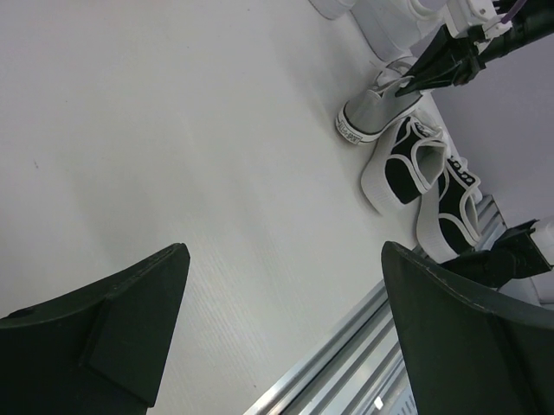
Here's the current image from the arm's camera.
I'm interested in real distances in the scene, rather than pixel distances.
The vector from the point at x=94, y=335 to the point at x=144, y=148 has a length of 27 centimetres.
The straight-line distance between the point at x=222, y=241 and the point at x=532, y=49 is 71 centimetres.
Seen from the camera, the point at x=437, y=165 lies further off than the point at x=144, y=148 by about 17 centimetres.
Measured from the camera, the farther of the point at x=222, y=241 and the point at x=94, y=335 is the point at x=222, y=241.
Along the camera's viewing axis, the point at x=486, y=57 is 43 centimetres out.
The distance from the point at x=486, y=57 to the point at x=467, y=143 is 40 centimetres.
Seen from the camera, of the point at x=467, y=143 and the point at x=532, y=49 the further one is the point at x=467, y=143.
